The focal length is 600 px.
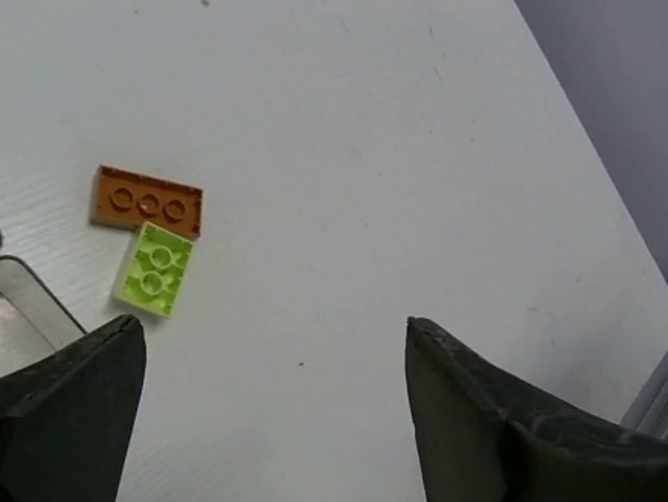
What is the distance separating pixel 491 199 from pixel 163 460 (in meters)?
0.369

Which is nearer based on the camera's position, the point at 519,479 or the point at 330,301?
the point at 519,479

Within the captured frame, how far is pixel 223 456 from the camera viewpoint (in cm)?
34.2

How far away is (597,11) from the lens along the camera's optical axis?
2.254 ft

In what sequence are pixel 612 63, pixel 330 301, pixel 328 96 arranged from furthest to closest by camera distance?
1. pixel 612 63
2. pixel 328 96
3. pixel 330 301

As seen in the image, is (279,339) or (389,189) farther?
(389,189)

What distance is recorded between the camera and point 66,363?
0.105 m

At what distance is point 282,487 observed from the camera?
0.359m

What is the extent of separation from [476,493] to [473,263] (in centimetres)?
43.8

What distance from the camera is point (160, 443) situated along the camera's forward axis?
323mm

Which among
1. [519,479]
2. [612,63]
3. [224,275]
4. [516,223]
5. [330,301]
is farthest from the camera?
[612,63]

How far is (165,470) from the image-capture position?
32.1 cm

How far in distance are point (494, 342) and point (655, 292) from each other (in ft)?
0.934

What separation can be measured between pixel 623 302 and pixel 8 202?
1.904ft

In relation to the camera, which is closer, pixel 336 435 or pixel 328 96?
pixel 336 435

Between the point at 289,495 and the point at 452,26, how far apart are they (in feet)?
1.495

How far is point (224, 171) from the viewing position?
394 millimetres

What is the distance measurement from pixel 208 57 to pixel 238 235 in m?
0.129

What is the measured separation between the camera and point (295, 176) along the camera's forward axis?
0.428m

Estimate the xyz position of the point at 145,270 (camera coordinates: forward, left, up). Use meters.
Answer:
(0.330, 0.106, -0.011)

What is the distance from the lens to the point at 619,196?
0.696 metres

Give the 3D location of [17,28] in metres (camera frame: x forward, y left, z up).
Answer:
(0.337, 0.184, 0.130)

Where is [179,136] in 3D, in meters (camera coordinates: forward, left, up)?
(0.382, 0.100, 0.074)
